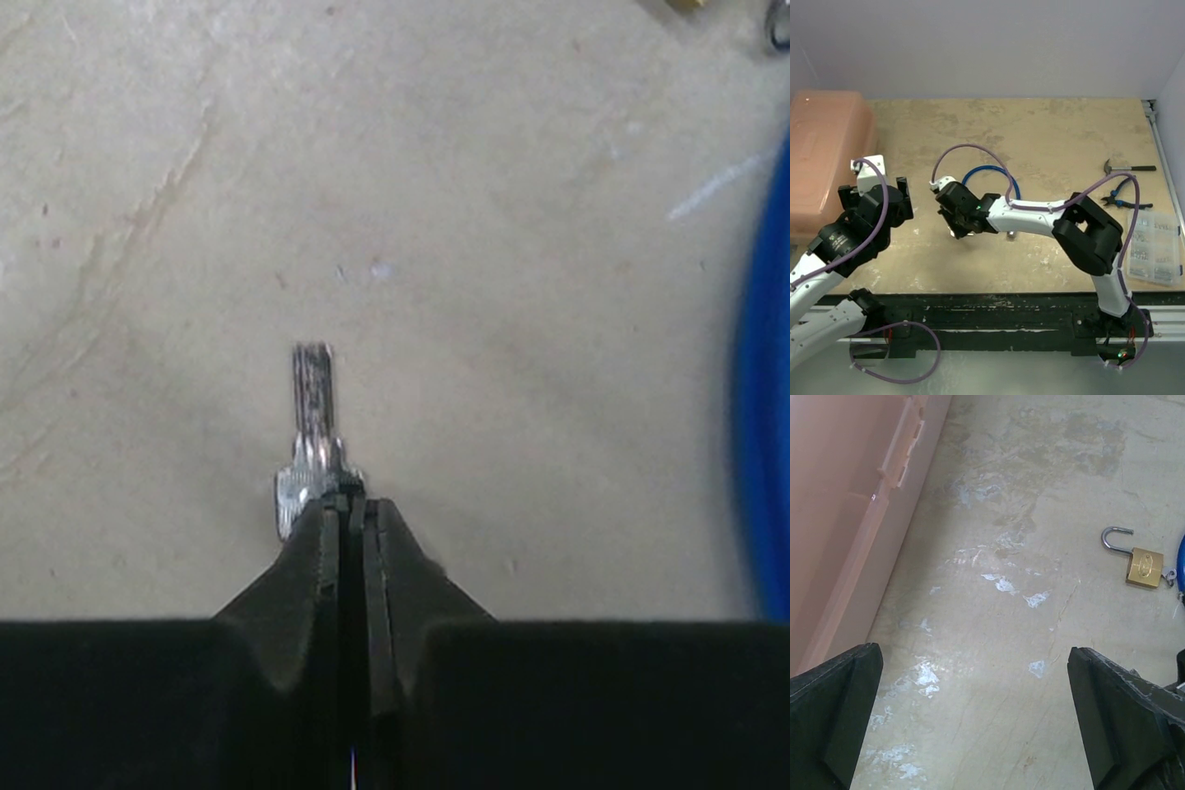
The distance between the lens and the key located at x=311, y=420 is 15.9cm.
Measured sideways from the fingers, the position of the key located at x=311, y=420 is 0.8cm left.
